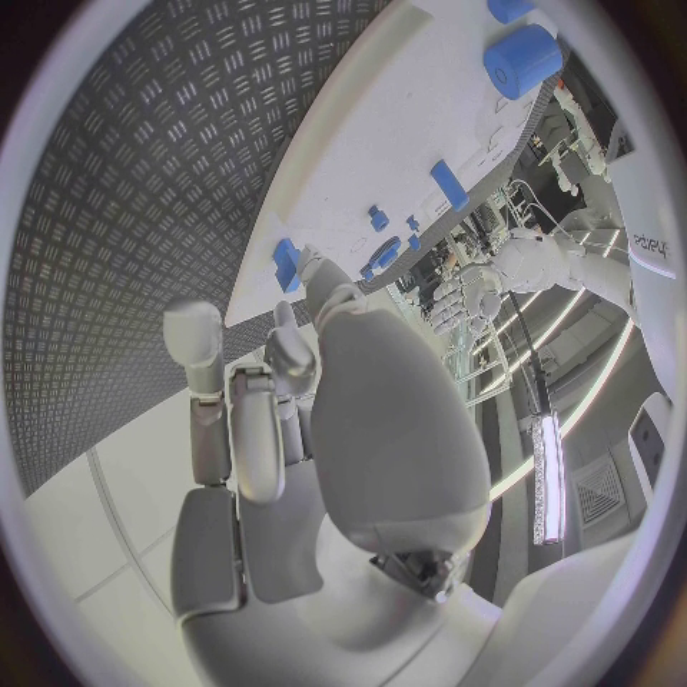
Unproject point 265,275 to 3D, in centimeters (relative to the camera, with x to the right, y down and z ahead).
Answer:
(-6.0, -4.6, 15.2)

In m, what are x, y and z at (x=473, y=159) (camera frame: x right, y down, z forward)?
(0.177, -0.193, 0.172)

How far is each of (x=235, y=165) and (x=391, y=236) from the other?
25.6cm

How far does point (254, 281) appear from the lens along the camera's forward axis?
14.7 cm

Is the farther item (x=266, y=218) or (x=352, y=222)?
(x=352, y=222)

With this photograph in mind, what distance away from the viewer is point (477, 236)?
0.703 metres

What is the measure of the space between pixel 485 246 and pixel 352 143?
3.138ft

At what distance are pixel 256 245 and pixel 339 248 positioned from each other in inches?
4.22

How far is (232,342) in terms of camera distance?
0.767 feet

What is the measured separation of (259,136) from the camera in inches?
2.49

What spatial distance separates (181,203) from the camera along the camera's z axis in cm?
6.2

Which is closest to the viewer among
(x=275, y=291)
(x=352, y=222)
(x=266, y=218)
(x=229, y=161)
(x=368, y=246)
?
(x=229, y=161)

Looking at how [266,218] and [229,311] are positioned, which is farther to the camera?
[229,311]

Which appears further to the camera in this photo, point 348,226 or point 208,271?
point 348,226

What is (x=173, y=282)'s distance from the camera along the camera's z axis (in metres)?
0.093

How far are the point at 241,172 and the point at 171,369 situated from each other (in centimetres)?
19.5

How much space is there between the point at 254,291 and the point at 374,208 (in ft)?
0.378

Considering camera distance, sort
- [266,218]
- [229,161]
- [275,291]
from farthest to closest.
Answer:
[275,291]
[266,218]
[229,161]

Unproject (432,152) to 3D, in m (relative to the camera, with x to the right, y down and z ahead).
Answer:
(0.073, -0.117, 0.110)

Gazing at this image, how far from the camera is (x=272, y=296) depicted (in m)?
0.196

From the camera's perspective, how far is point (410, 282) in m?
2.341

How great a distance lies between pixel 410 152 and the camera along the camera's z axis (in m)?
0.099

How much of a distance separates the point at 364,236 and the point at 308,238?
92 millimetres
